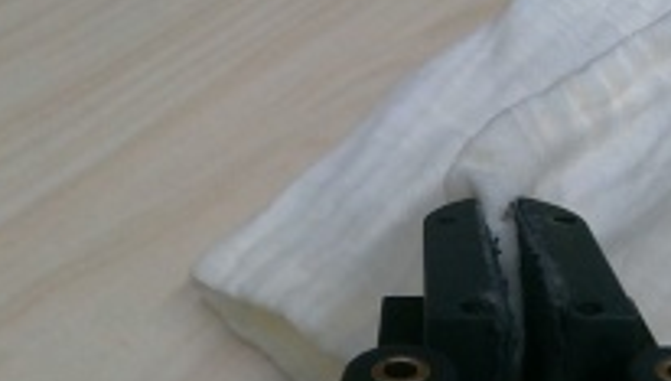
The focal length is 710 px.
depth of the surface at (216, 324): 17.0 cm
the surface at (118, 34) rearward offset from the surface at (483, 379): 15.2 cm
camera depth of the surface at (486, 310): 8.0 cm
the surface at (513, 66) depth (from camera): 20.4 cm
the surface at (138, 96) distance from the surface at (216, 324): 7.9 cm
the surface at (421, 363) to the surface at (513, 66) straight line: 14.7 cm
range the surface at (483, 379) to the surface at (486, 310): 0.8 cm
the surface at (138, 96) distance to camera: 21.4 cm
